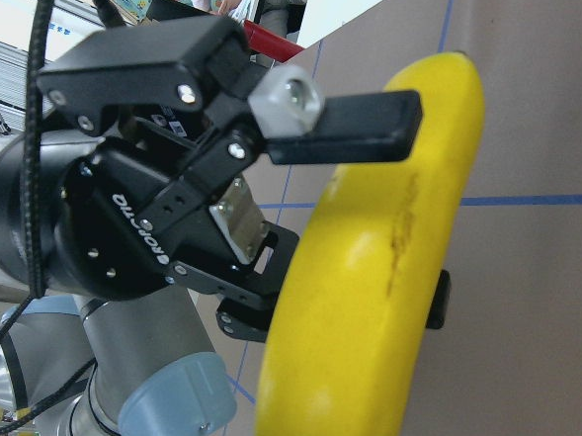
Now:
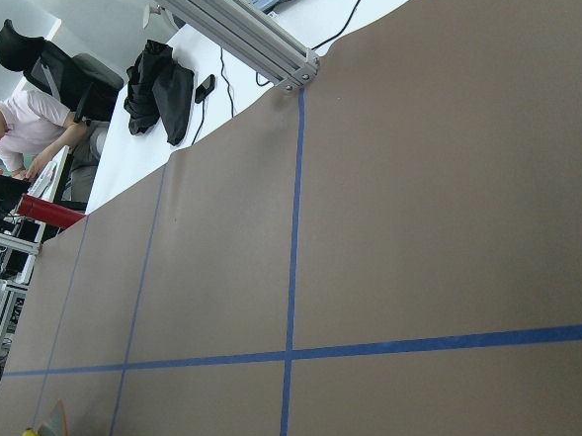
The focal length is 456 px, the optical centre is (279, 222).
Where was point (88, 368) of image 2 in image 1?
hidden
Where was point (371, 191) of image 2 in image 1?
out of view
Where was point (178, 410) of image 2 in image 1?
[522, 258]
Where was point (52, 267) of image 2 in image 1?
hidden
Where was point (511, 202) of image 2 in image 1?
out of view
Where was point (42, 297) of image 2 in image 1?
hidden
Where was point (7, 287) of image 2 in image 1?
hidden
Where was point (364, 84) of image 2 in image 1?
out of view
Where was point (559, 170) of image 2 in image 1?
out of view
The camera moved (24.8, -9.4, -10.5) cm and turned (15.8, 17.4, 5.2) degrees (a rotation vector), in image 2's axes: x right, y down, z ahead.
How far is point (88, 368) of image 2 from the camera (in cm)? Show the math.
Same point in image 1: hidden, so can't triangulate
Depth ≈ 87.9 cm
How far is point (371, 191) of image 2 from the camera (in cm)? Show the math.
Same point in image 1: out of view, so can't triangulate
Depth ≈ 48.4 cm
